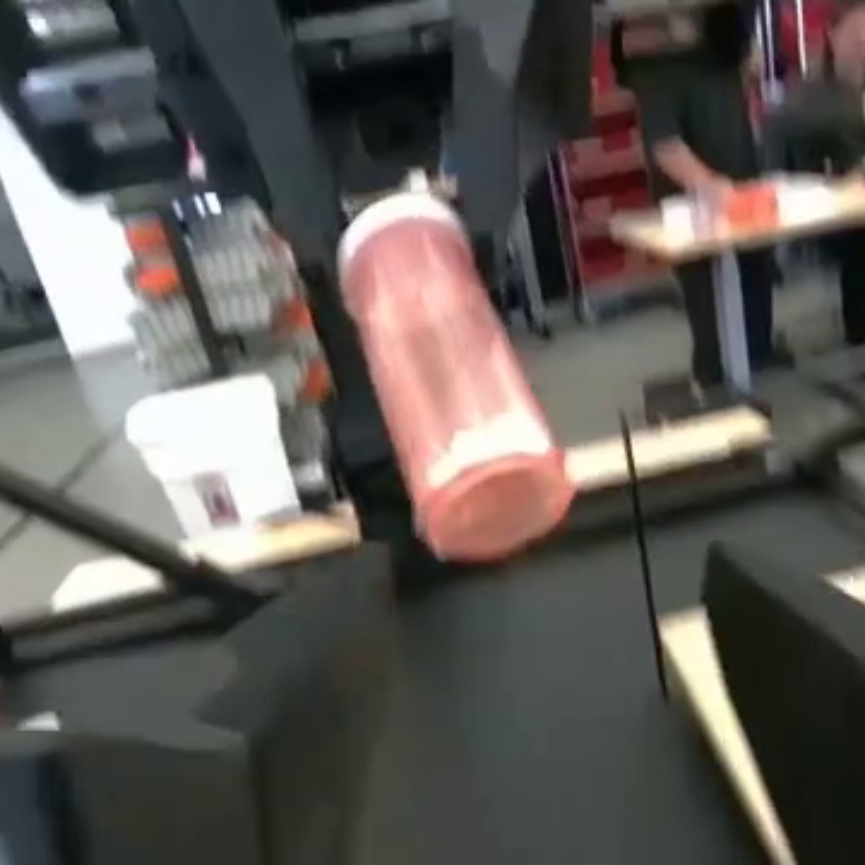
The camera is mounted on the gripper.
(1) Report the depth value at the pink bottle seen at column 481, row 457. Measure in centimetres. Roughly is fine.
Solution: Around 11 cm.
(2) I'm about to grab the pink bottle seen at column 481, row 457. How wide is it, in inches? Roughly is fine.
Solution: Around 1 in.
